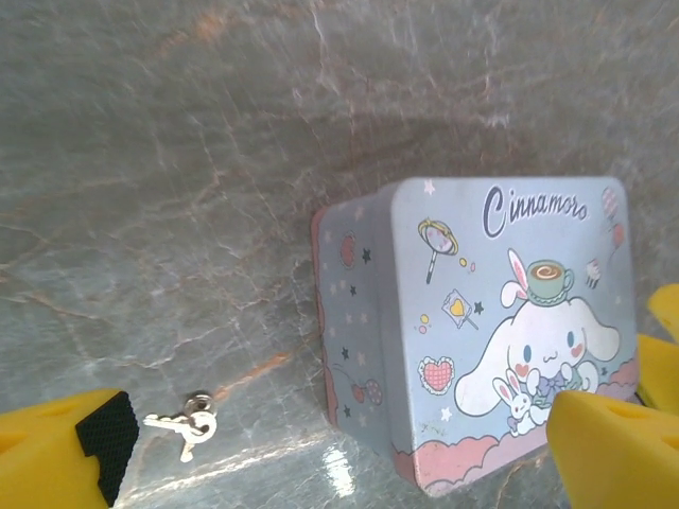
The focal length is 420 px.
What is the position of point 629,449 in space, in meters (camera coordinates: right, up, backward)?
(0.050, -0.032, -0.069)

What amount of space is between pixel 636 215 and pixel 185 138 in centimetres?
41.5

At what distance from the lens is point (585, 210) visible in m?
0.221

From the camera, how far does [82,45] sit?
17.4cm

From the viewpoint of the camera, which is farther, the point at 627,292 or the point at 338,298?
the point at 627,292

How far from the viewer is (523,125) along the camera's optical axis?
1.042 feet

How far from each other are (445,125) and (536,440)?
7.60 inches

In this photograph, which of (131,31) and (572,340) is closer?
(131,31)

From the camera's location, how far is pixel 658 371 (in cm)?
26.3

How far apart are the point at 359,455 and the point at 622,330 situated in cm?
16.7

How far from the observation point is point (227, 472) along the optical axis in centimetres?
19.9

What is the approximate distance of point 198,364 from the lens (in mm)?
194

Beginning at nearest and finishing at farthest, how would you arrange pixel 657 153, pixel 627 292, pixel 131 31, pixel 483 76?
1. pixel 131 31
2. pixel 627 292
3. pixel 483 76
4. pixel 657 153

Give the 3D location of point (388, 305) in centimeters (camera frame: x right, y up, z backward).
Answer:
(2.2, -2.0, -16.7)

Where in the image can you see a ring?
(188, 422)

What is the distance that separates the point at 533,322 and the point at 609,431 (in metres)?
0.130

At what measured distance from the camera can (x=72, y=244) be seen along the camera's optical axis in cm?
17.0

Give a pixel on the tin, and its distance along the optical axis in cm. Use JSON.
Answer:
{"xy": [499, 339], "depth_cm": 18.5}

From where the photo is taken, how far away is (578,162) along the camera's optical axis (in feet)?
1.159
